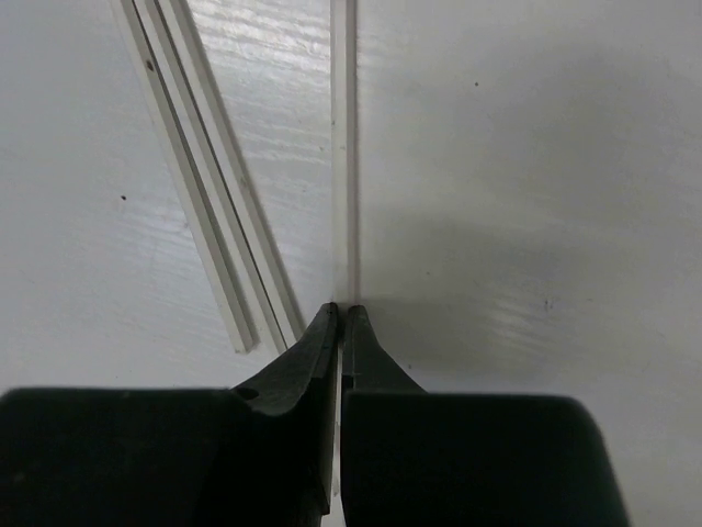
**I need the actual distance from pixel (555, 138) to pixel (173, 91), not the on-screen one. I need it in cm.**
11.4 cm

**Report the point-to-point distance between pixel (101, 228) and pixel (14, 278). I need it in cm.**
4.4 cm

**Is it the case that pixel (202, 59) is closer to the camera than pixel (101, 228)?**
yes

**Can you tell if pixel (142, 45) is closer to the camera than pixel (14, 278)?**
yes

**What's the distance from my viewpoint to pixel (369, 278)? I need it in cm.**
14.5 cm

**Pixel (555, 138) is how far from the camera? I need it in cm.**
12.3 cm

